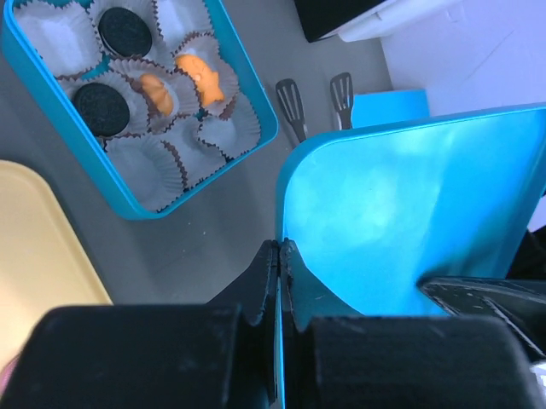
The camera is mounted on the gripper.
camera depth of pixel (466, 360) (cm): 3.1
more remote of pixel (294, 85) and pixel (529, 51): pixel (529, 51)
range to pixel (397, 285) (cm): 19.9
pixel (336, 293) to pixel (529, 51) straight line (cm): 61.0
spatial distance pixel (109, 283) to pixel (294, 85) (cm): 31.1
nearer item, pixel (109, 283) vs pixel (520, 293): pixel (520, 293)
pixel (336, 293) depth value (cm): 17.8
estimated 3D distance, pixel (397, 285) to pixel (520, 293) (cm): 6.7
